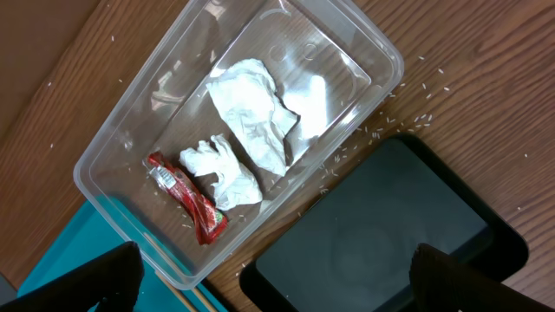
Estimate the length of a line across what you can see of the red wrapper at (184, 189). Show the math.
Physical span ≈ 13.5 cm
Opposite edges: (157, 151), (217, 236)
Span in the image = √((217 − 157)² + (236 − 151)²) = 104 px
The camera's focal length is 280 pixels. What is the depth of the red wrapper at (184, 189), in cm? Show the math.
Distance = focal length × physical span / span in the image = 280 × 13.5 / 104 = 36.3 cm
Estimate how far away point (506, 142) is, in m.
0.300
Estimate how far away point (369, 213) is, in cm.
33.6
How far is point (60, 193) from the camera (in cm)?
44.3
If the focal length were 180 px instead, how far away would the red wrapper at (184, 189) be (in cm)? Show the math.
Distance = focal length × physical span / span in the image = 180 × 13.5 / 104 = 23.4 cm
